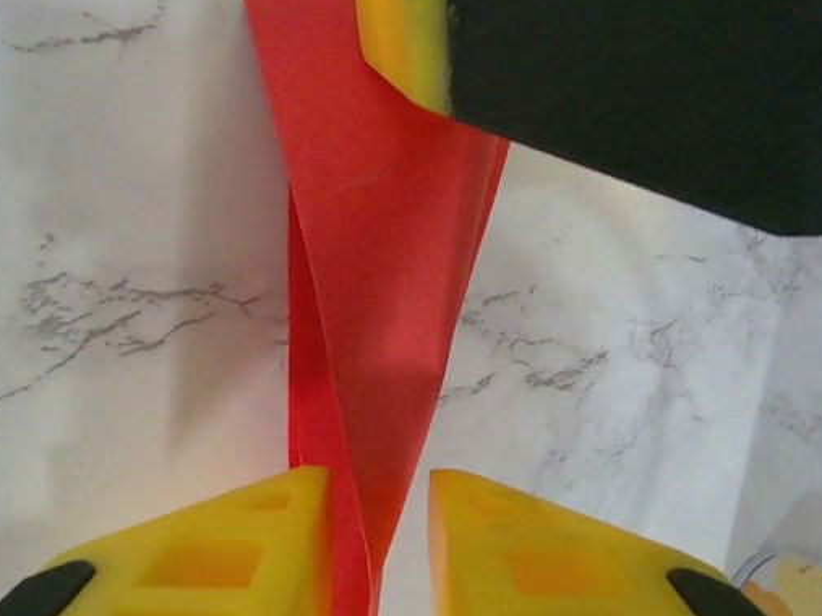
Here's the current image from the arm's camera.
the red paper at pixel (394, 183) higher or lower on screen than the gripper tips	higher
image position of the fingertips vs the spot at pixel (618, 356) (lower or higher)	lower
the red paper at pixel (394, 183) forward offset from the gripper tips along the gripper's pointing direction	2 centimetres
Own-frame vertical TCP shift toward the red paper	up
